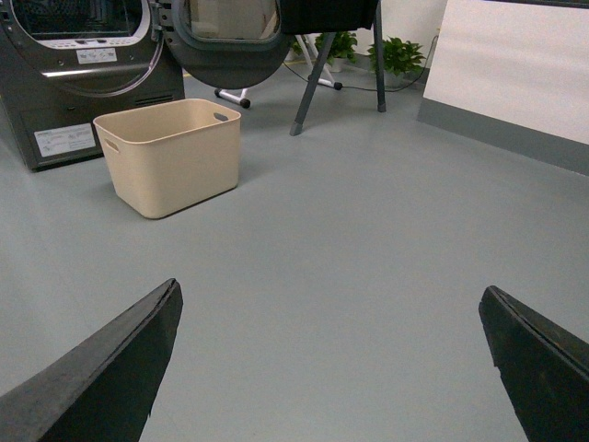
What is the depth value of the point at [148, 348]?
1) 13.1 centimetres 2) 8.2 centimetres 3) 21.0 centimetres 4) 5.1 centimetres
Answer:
2
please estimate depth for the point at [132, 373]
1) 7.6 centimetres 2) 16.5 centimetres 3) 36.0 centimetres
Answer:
1
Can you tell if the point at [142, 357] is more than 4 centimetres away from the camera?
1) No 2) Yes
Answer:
2
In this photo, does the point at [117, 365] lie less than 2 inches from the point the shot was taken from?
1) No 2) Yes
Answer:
1
